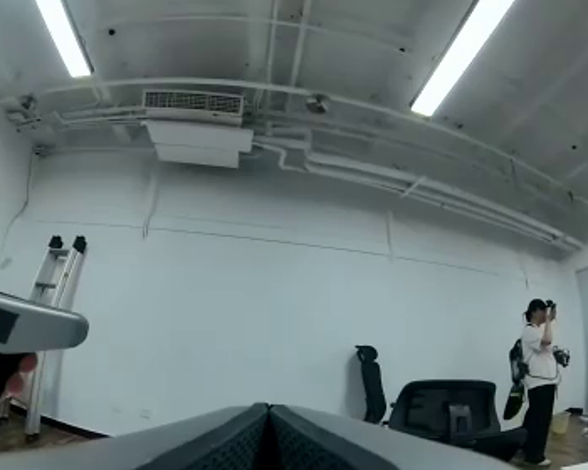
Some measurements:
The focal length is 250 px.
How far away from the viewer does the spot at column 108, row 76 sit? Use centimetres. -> around 654 centimetres
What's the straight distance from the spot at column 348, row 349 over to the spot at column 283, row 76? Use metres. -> around 8.46 metres
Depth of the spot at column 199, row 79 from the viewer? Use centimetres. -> around 581 centimetres
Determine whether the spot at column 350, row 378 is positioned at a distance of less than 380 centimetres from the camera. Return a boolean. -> false
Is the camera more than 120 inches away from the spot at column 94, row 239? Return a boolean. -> true
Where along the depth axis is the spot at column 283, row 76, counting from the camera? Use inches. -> around 294 inches
